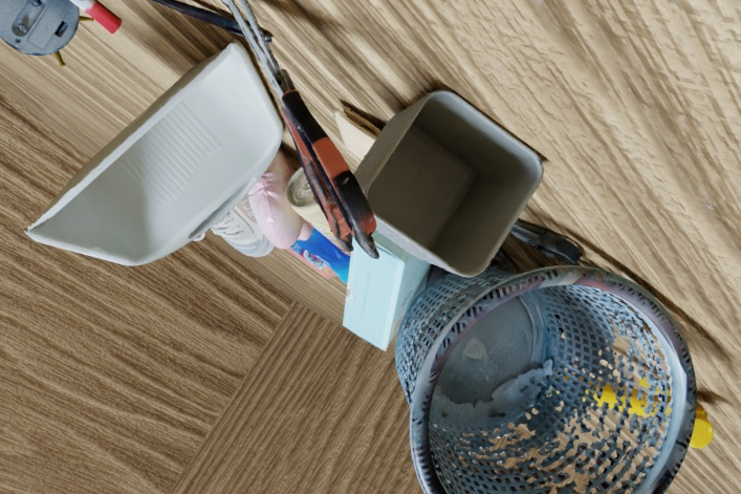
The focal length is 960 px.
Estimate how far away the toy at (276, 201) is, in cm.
107.3
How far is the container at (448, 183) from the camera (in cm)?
63.4
